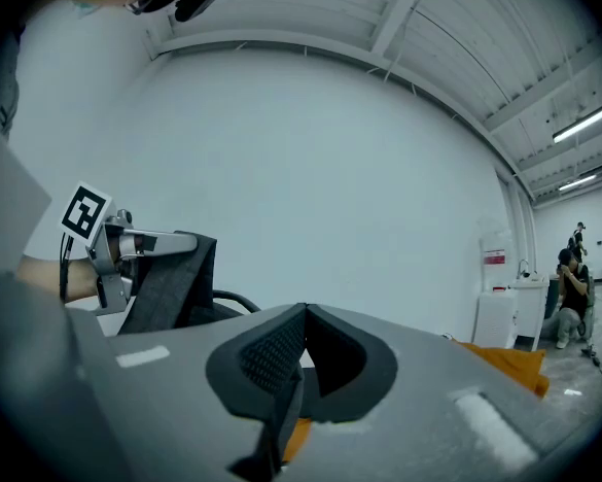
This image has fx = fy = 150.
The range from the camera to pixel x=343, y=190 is 661 mm.
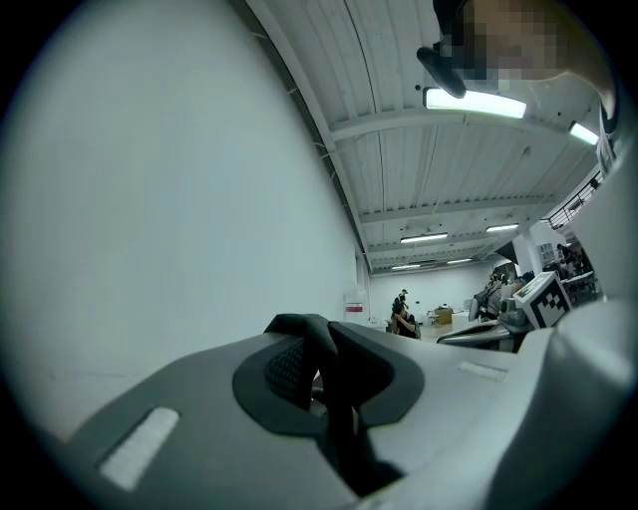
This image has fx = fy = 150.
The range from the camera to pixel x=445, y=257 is 4415 mm.
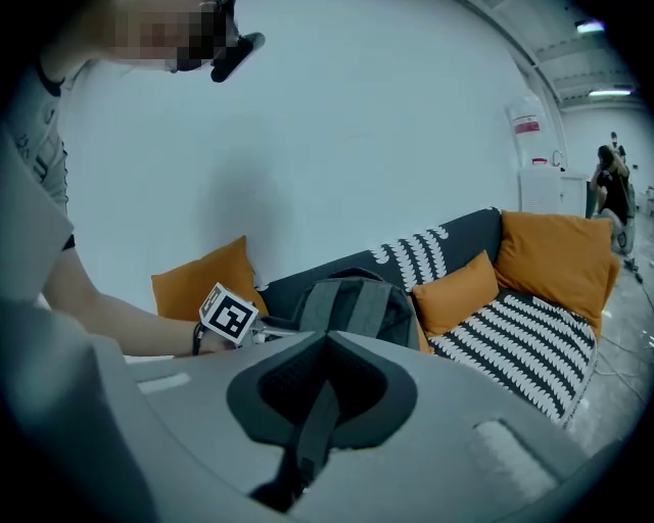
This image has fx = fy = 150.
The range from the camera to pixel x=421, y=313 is 433 mm.
